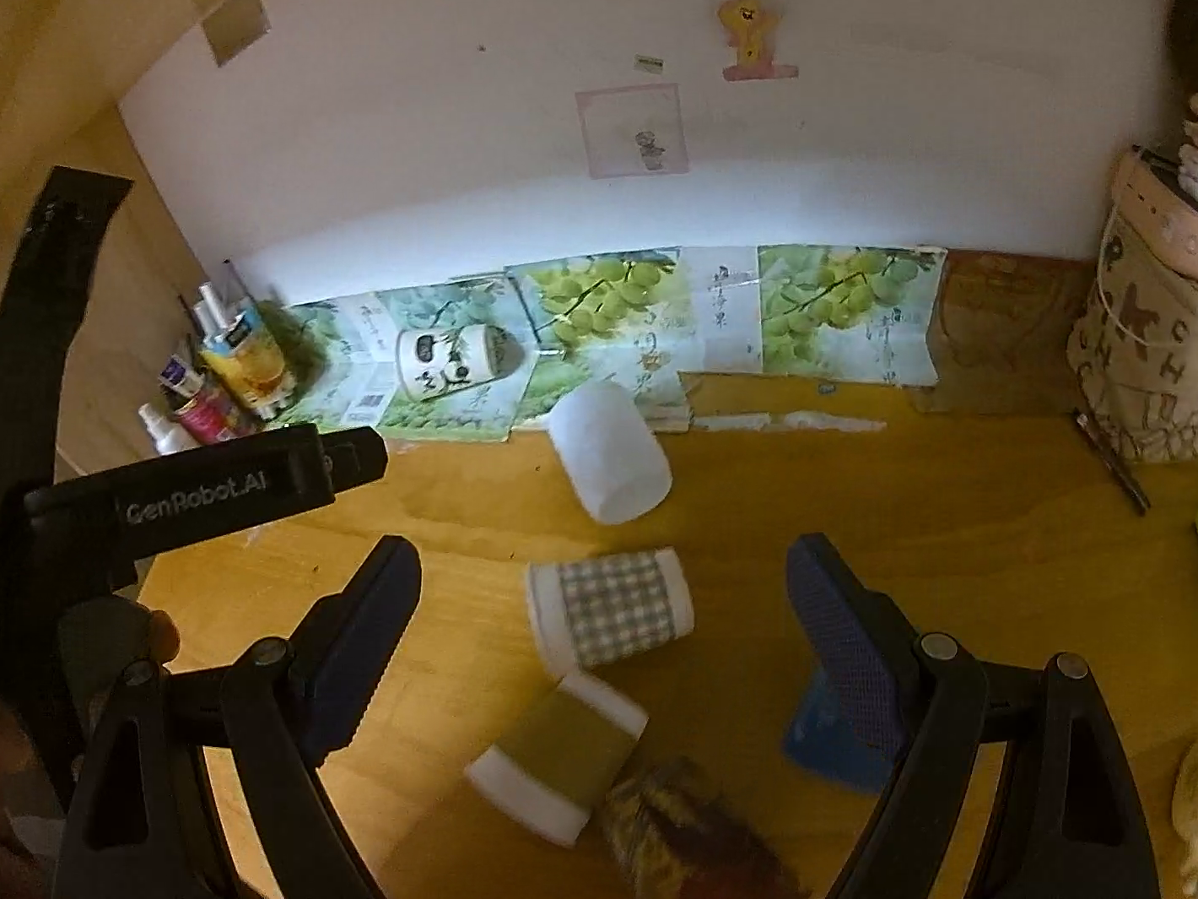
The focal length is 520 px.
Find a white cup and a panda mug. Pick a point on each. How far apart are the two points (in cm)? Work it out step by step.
White cup: at (611, 452), depth ~ 33.9 cm
Panda mug: at (455, 363), depth ~ 45.0 cm
Difference across the image ~ 15.2 cm
Depth difference = 45.0 - 33.9 = 11.1 cm
Straight-line distance = sqrt(difference across the image**2 + depth difference**2) = sqrt(15.2**2 + 11.1**2) = 18.8 cm
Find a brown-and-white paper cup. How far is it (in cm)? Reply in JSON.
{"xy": [556, 765], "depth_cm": 20.0}
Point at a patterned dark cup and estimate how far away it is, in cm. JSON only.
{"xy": [682, 832], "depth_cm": 16.3}
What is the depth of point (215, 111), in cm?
33.5
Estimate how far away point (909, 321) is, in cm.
38.9
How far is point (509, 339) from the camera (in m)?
0.49
